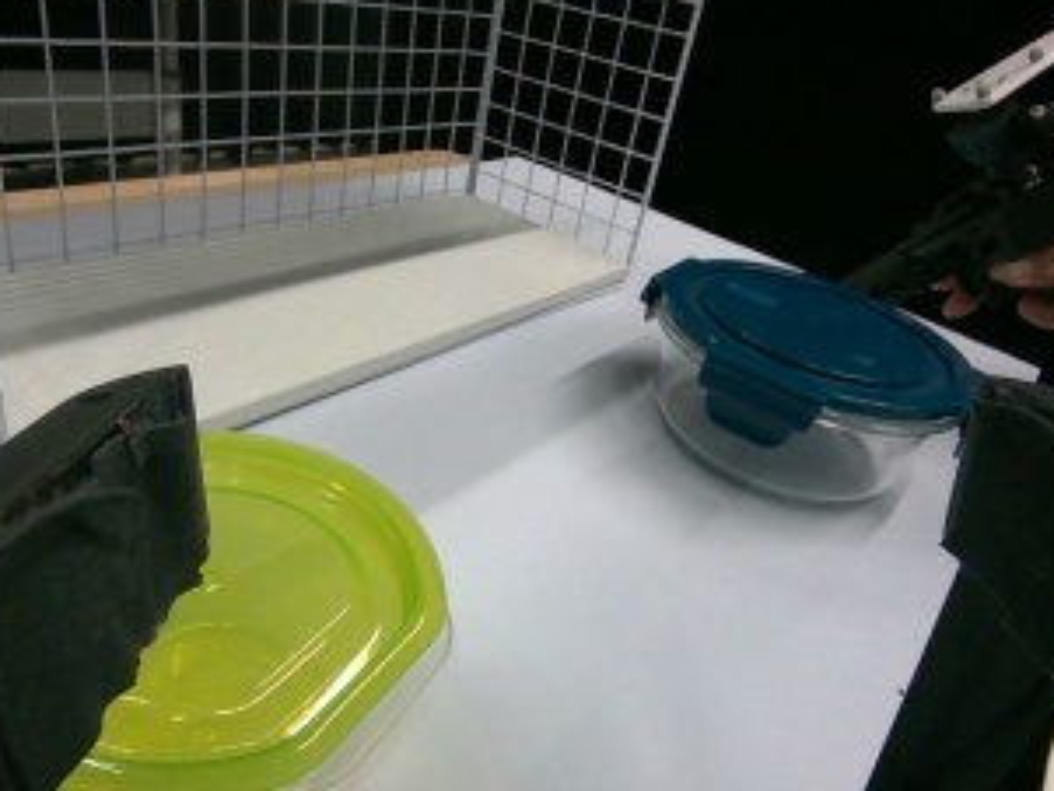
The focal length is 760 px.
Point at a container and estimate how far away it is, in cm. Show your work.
Location: (810, 379)
Opposite edges: (661, 336), (930, 436)
Apparent span = √((930 − 661)² + (436 − 336)²) = 287 px
True span ≈ 11.7 cm
Distance from the camera = focal length × true span ÷ apparent span = 760 × 11.7 ÷ 287 = 31.0 cm
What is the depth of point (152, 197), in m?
0.515
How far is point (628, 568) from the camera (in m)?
0.291
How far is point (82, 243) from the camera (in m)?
0.433
